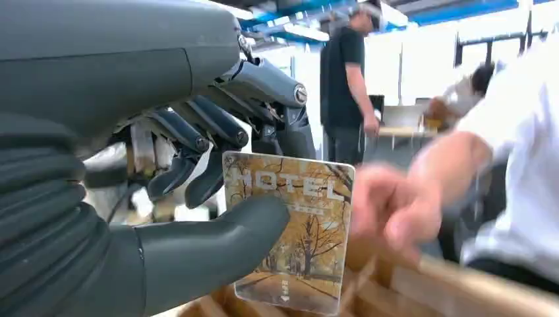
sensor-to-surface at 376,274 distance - 192 mm
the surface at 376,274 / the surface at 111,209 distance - 561 mm
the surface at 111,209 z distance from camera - 578 mm
